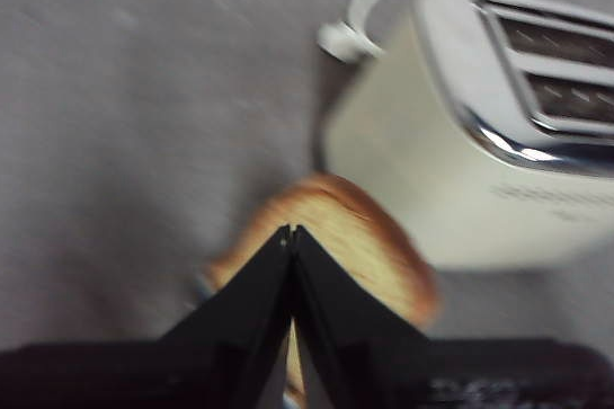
> If the photo is trimmed a little at a time from the top, which of the toaster at (x=462, y=161) or the bread at (x=356, y=236) gets cut off first? Answer in JSON.
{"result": "the toaster"}
> Which side of the image, right or left, is farther from the toaster at (x=462, y=161)? Answer in JSON.
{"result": "left"}
> If the toaster at (x=462, y=161) were knocked directly away from the bread at (x=356, y=236), would it slide toward the right or left edge of the picture? Answer in JSON.
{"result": "right"}
